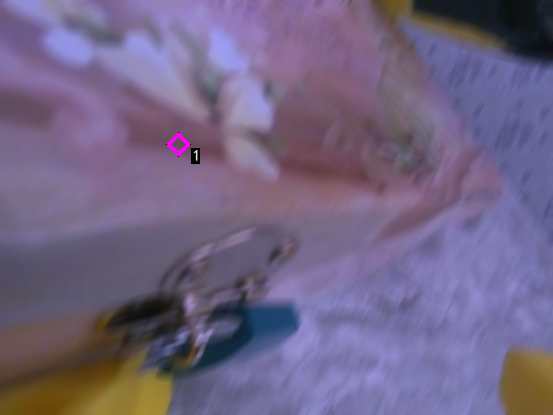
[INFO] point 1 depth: 5.4 centimeters
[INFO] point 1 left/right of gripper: left
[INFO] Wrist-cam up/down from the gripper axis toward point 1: up
